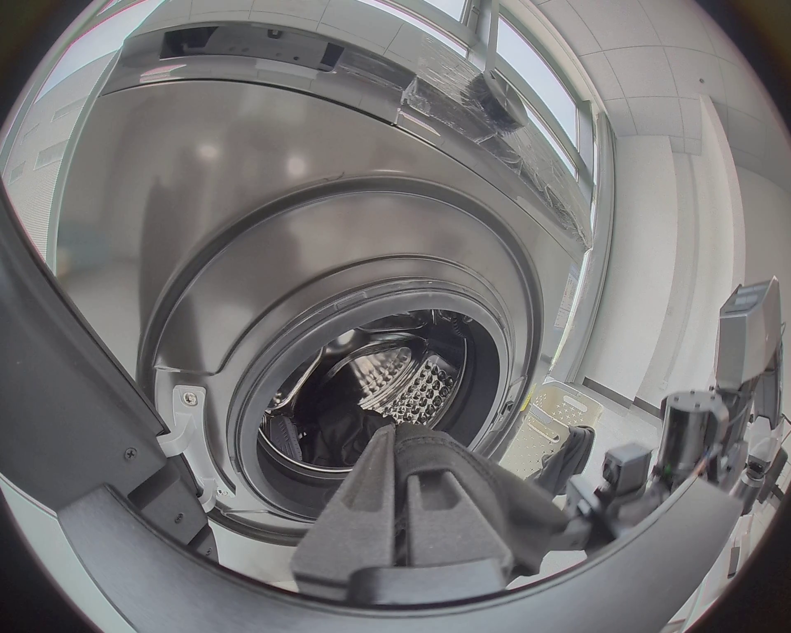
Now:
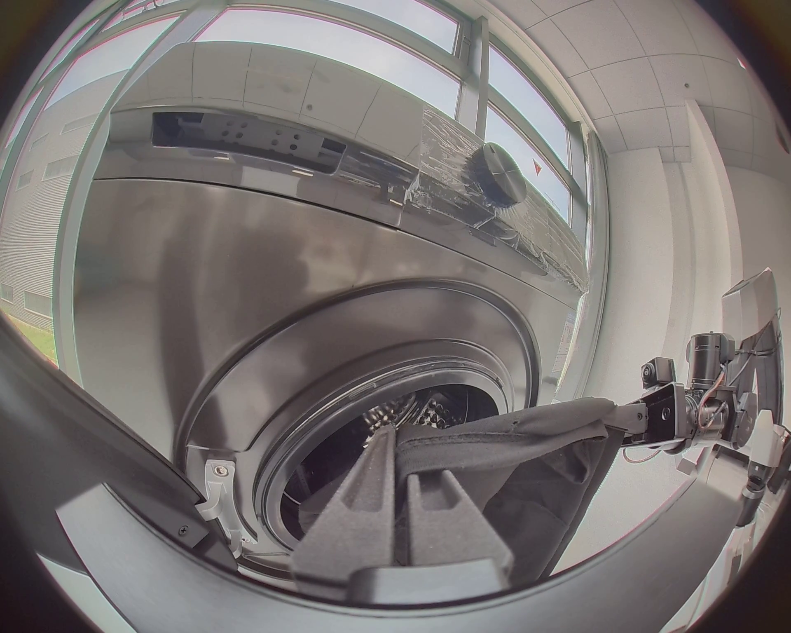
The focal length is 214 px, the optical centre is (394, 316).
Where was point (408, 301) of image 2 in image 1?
[404, 206]
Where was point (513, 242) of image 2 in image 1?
[515, 167]
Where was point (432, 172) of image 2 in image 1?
[430, 81]
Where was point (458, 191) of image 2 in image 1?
[457, 102]
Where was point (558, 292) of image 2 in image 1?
[563, 238]
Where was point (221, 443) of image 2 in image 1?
[191, 364]
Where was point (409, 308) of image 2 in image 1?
[405, 214]
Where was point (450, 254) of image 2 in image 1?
[450, 163]
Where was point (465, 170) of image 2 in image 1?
[465, 88]
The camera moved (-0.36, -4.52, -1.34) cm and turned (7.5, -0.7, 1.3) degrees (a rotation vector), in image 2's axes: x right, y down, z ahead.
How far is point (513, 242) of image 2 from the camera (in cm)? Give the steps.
In image 1: (515, 167)
Lens distortion: too large to triangulate
Depth ≈ 18.1 cm
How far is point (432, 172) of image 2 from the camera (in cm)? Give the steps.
In image 1: (430, 81)
Lens distortion: too large to triangulate
Depth ≈ 12.7 cm
